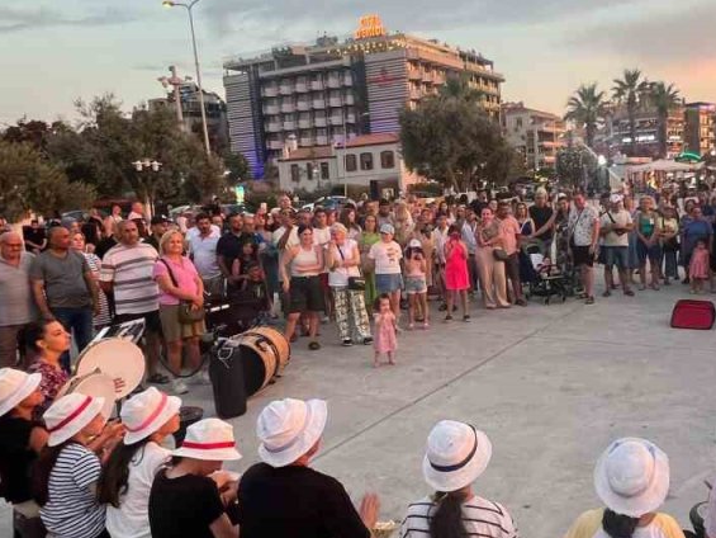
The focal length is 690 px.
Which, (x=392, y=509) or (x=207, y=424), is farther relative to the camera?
(x=392, y=509)

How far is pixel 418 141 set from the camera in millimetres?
52200

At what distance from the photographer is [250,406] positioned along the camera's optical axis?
8.00m

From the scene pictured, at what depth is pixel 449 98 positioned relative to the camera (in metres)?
55.3

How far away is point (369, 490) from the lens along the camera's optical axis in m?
5.48

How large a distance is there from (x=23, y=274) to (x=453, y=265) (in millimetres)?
5683

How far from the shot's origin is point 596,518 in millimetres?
2659

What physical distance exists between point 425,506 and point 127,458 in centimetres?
167

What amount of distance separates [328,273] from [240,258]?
1382 mm

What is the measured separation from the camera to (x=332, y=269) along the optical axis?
10.1 metres

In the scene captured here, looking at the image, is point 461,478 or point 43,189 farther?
point 43,189

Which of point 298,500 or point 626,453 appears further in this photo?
point 298,500

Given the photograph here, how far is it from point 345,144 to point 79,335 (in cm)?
7051

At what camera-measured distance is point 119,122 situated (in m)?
38.7

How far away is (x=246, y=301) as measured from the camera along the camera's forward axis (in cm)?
1015

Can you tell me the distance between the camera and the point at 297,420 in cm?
301

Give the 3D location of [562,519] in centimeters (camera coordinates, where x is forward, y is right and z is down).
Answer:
(459, 141, 174)

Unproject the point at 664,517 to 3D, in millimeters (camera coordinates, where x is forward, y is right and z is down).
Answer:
(2521, 1199, 982)

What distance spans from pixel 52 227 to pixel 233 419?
299cm

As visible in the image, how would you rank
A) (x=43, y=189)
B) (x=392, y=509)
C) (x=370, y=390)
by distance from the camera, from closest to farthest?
(x=392, y=509) → (x=370, y=390) → (x=43, y=189)

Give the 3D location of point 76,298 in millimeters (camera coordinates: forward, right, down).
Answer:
(8720, -2991, 336)

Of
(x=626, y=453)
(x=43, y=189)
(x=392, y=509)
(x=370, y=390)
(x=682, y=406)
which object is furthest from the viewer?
(x=43, y=189)

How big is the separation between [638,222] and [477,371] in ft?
19.2
